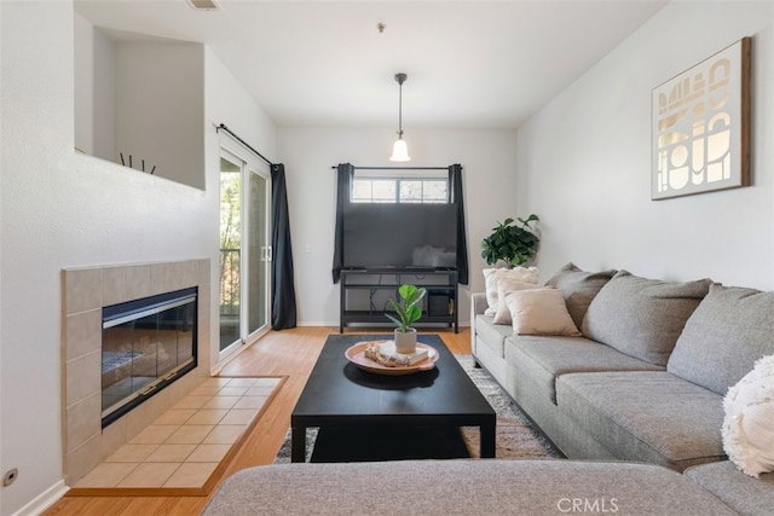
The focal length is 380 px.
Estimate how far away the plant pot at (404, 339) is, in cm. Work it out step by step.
Edge pixels: (405, 329), (405, 354)
Real span ~ 13.4 cm
Apparent span = 354 - 329 = 25 px
Depth = focal length * real span / apparent span = 380 * 13.4 / 25 = 203.7 cm
